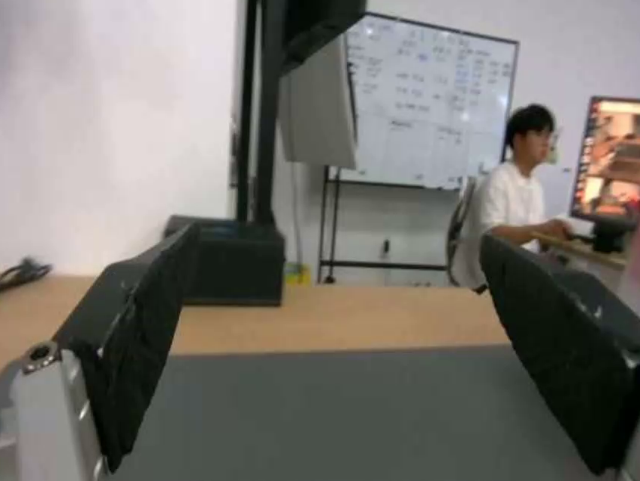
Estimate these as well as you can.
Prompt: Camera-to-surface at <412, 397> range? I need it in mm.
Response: It's roughly 448 millimetres from the lens.

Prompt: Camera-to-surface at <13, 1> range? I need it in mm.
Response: It's roughly 577 millimetres from the lens.

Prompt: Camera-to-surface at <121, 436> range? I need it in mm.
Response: It's roughly 82 millimetres from the lens.

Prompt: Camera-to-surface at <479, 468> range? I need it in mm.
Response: It's roughly 356 millimetres from the lens.

